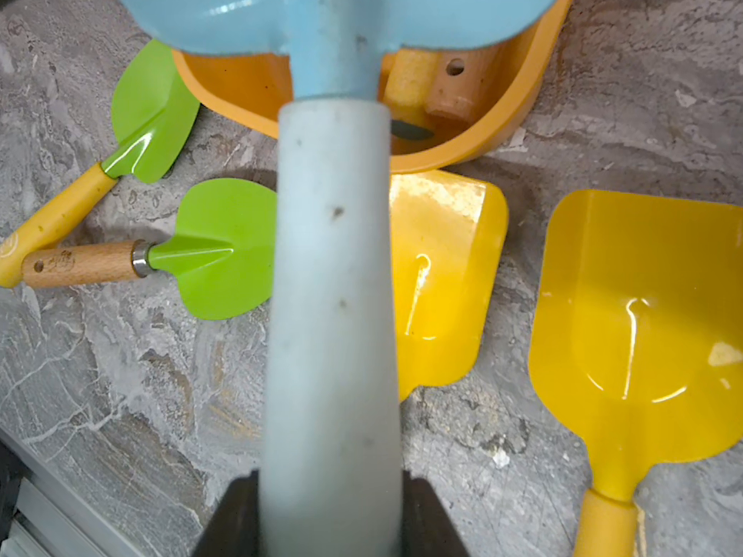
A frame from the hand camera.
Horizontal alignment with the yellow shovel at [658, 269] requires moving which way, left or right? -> right
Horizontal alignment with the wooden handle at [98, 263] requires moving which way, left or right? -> left
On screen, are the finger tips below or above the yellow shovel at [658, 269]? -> below
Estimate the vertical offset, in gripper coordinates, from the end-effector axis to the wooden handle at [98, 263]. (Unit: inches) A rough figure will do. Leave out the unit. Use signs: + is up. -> -3
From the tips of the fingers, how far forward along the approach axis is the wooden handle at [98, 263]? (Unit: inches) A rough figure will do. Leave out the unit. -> 8
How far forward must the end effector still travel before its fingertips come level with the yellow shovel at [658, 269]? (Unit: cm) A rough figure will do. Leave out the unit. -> 9
